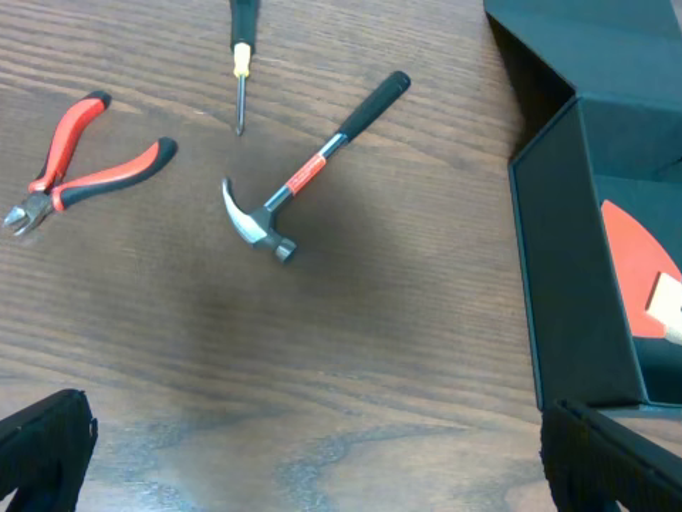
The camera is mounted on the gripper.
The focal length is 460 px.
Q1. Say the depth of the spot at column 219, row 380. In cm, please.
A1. It's 26.0 centimetres away.

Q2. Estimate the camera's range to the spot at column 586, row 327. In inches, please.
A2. Roughly 10.1 inches from the viewpoint.

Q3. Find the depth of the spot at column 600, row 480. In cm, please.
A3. It's roughly 7.9 centimetres from the lens.

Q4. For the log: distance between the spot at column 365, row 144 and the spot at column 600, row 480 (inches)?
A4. Looks like 11.3 inches.

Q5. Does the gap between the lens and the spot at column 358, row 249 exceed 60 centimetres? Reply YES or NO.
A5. NO

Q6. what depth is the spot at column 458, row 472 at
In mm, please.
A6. It's roughly 268 millimetres from the lens.

